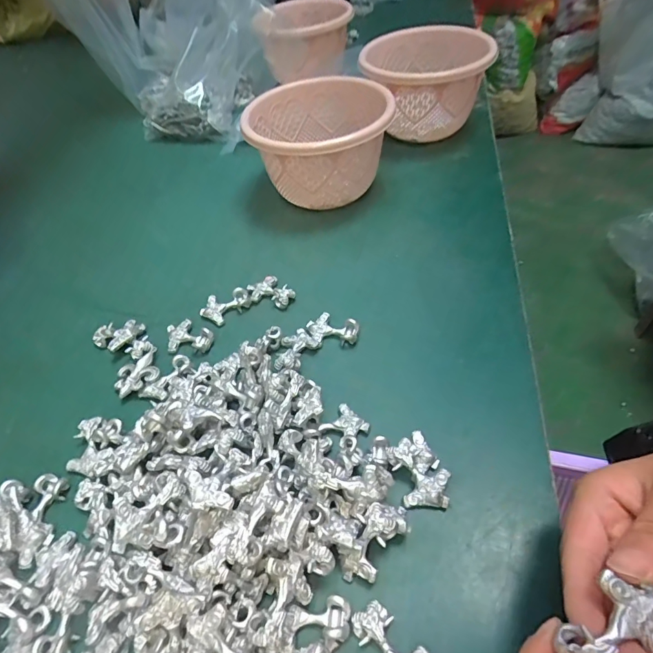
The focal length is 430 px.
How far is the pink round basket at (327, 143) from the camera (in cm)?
44.2
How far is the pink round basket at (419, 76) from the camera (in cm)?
54.0
